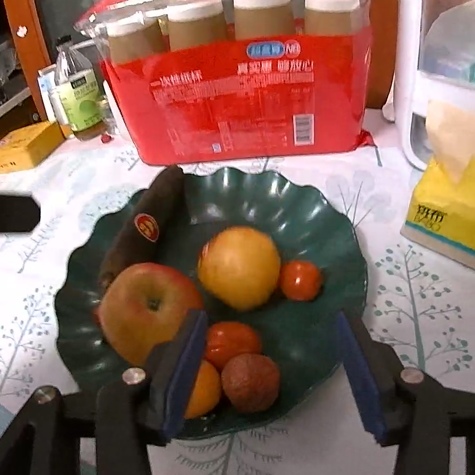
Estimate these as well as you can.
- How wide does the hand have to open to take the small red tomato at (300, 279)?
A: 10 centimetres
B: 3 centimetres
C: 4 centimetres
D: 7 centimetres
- B
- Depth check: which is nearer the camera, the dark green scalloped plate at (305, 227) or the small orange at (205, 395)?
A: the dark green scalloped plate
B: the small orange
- B
